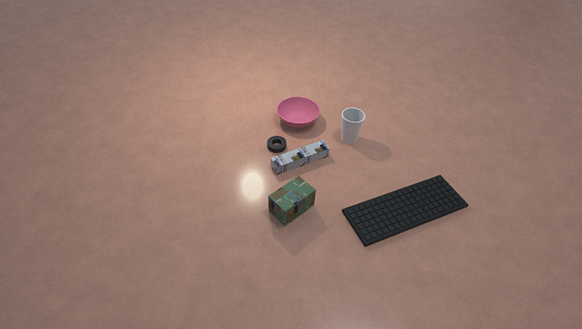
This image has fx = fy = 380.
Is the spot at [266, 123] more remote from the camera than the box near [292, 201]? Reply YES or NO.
YES.
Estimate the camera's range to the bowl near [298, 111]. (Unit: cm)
141 cm.
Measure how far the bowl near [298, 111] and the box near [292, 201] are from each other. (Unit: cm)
48 cm.
